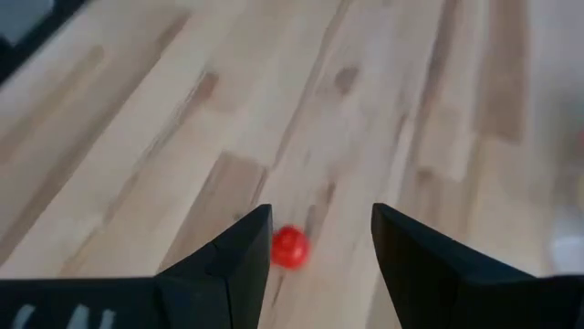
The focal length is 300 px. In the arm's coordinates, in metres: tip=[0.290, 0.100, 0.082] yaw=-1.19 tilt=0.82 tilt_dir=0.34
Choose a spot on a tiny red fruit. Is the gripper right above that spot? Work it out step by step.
Tiny red fruit: at (291, 247)
Spot straight below the gripper: (303, 257)
Gap right in the image: about -0.007 m
Gap up in the image: about 0.006 m
Image right, in the arm's axes = (cos(yaw), sin(yaw)) = (cos(-1.19), sin(-1.19)) = (0.372, -0.928)
Image up, in the arm's axes = (-sin(yaw), cos(yaw)) = (0.928, 0.372)
Move = gap right * image right + gap up * image up = -0.007 * (0.372, -0.928) + 0.006 * (0.928, 0.372) = (0.003, 0.009) m
Target = tip + move = (0.290, 0.100) + (0.003, 0.009) = (0.293, 0.109) m
Length of the move = sqrt(0.003^2 + 0.009^2) = 0.009 m
Lined up (within 0.02 m)? 0.009 < 0.02, so yes
